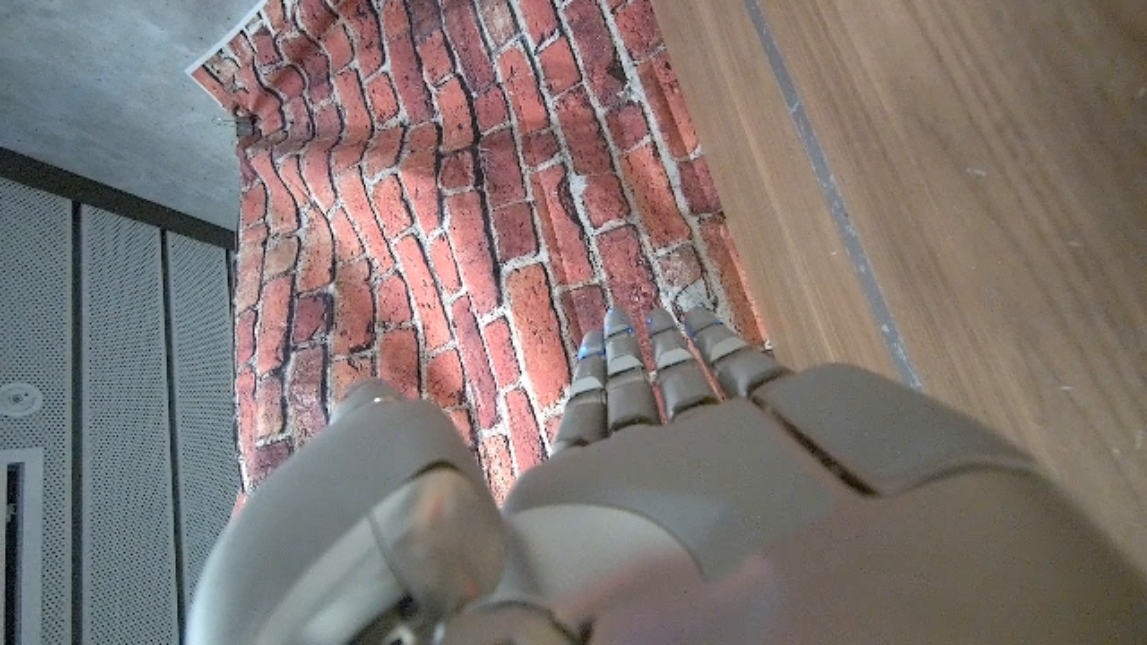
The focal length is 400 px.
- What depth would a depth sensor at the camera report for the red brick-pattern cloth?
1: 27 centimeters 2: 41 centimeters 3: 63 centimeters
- 3
